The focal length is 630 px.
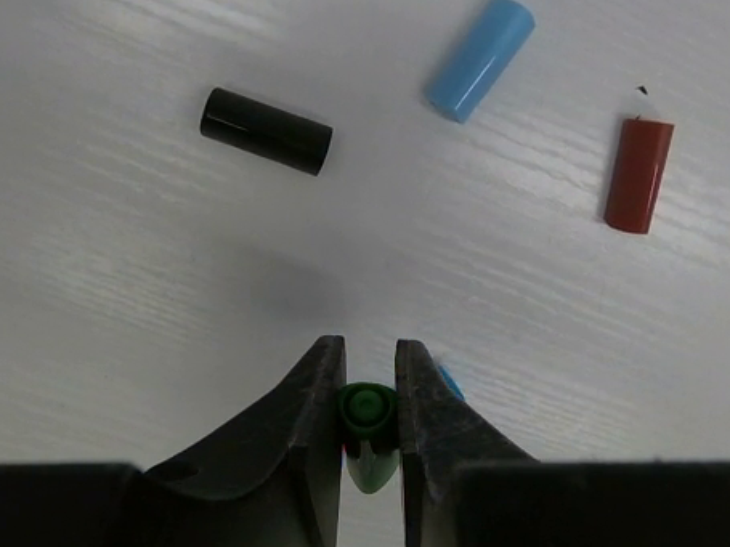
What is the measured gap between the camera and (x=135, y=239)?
0.163 metres

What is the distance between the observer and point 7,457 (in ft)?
0.577

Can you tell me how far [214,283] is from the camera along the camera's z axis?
168 mm

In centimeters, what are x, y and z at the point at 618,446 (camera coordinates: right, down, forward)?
(8.1, 5.6, 19.6)

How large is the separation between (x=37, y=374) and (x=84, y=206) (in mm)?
48

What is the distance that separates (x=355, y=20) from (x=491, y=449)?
0.372 feet

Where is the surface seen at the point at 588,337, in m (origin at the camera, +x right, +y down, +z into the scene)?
(0.067, 0.019, 0.184)

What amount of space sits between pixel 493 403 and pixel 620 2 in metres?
0.116

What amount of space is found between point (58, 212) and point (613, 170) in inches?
5.74

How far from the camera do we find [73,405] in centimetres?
17.3

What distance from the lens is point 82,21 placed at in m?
0.148

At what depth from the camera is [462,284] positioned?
0.175 meters

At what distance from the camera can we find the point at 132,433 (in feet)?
0.583

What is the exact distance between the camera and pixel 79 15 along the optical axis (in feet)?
0.483

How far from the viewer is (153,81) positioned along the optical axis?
153mm

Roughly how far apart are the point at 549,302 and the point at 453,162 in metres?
0.050

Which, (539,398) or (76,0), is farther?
(539,398)

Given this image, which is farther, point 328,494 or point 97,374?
point 97,374

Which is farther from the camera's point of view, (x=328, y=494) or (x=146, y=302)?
(x=146, y=302)

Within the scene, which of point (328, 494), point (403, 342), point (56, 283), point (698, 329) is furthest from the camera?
point (698, 329)

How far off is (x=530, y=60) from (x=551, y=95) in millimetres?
11

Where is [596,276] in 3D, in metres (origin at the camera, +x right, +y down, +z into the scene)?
(0.067, 0.001, 0.179)

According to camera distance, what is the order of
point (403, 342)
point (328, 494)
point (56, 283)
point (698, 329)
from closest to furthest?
1. point (328, 494)
2. point (403, 342)
3. point (56, 283)
4. point (698, 329)
